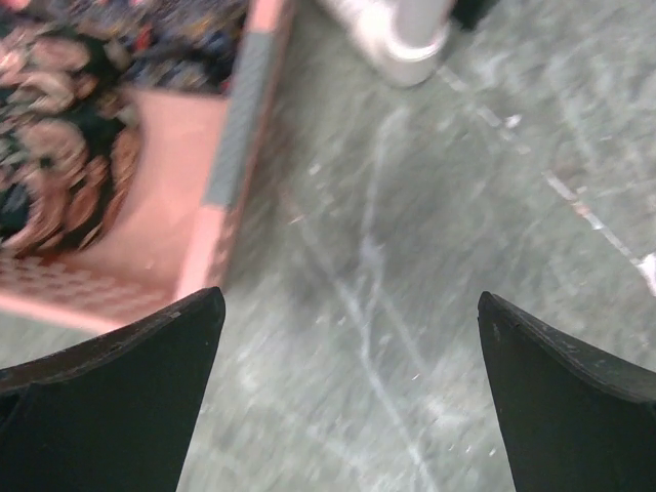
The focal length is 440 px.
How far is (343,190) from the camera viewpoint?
277mm

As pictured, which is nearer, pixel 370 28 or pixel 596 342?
pixel 370 28

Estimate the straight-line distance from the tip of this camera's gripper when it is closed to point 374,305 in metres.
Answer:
0.129

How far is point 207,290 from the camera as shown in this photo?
0.141 metres

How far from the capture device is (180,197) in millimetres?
278

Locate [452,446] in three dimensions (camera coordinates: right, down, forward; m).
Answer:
(0.078, 0.126, 0.270)

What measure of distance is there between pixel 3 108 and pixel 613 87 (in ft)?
1.131

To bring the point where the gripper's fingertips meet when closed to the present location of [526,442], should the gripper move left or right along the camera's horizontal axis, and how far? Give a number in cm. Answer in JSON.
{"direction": "right", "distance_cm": 3.9}

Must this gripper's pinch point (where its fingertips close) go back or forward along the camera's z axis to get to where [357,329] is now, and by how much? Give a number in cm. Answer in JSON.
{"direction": "forward", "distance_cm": 12.6}

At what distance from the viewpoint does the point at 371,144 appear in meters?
0.275

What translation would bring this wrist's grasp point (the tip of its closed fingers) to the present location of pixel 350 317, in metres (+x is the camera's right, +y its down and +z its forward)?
(0.007, 0.026, 0.127)

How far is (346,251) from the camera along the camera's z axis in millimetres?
276

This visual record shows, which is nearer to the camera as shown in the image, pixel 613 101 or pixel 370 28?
pixel 370 28

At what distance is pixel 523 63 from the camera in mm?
268

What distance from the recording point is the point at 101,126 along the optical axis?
248 mm

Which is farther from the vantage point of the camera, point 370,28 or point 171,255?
point 171,255

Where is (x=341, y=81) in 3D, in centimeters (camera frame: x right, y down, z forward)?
(0.9, -10.3, 27.7)

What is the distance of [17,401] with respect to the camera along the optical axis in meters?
0.066

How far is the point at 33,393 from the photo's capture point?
2.73 inches

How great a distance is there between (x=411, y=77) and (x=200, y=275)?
16.0 cm

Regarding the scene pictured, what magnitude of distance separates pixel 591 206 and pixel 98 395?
28.0 centimetres

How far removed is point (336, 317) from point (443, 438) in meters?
0.102

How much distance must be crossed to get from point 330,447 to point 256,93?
211 millimetres

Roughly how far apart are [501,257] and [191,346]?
0.205m

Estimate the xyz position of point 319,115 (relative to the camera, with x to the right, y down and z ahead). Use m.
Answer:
(-0.005, -0.081, 0.278)
